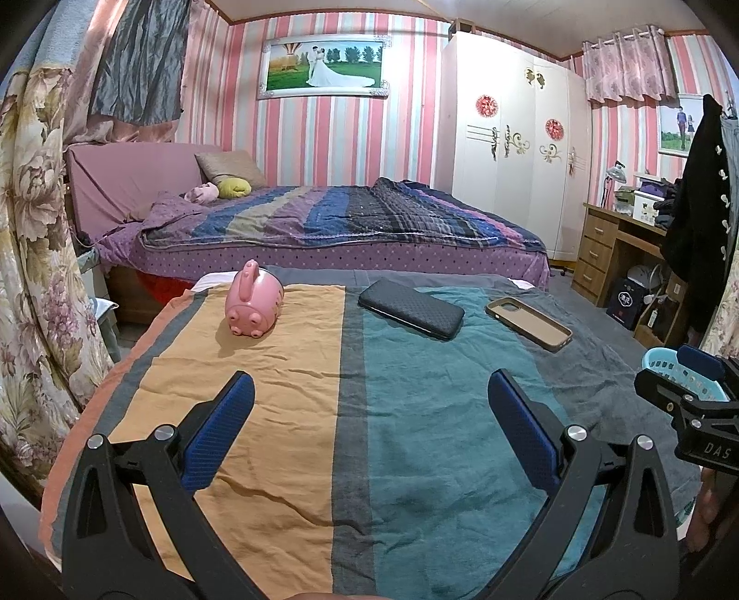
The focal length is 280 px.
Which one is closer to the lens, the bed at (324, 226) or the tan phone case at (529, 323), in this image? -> tan phone case
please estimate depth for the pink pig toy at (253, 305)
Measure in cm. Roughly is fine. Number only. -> 33
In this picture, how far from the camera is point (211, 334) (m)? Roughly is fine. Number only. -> 0.34
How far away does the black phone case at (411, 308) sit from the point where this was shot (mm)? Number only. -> 414
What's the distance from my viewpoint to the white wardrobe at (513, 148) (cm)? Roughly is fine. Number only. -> 202
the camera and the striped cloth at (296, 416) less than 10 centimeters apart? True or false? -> False
